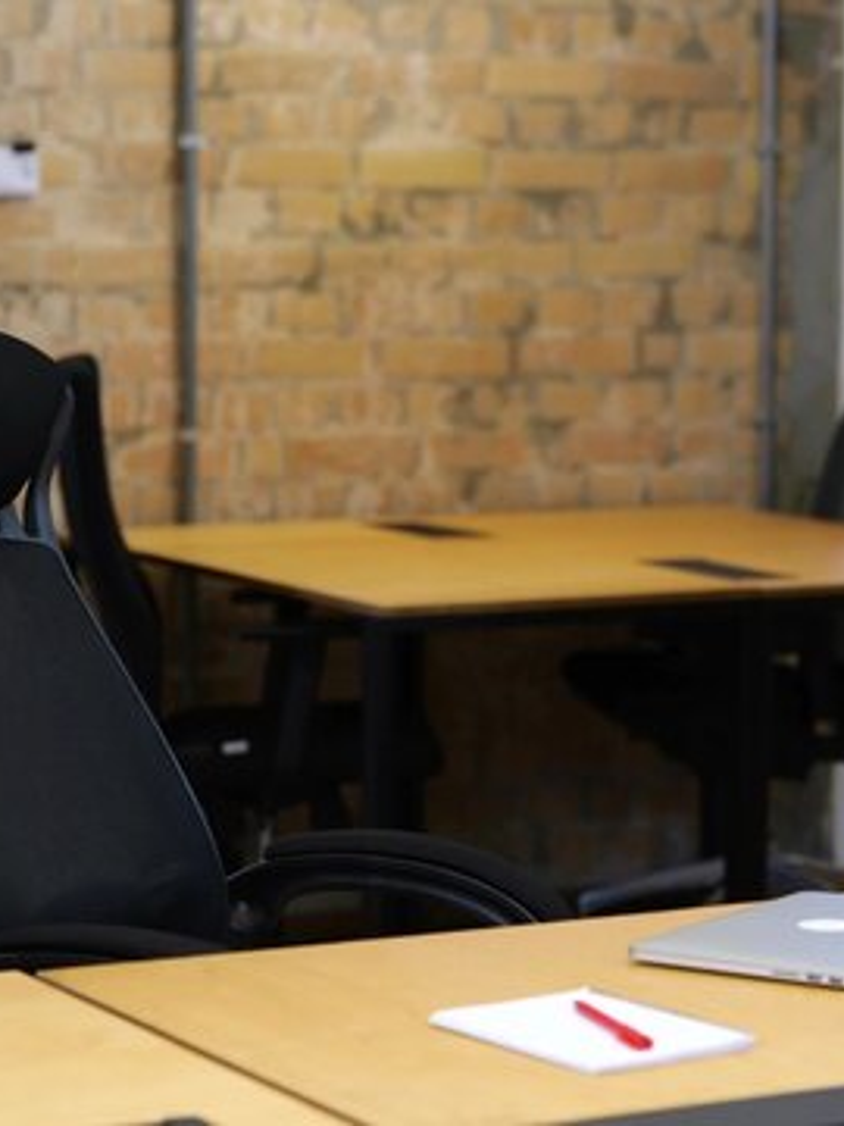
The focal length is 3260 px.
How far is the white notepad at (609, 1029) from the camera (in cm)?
240.2
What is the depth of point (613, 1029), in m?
2.39
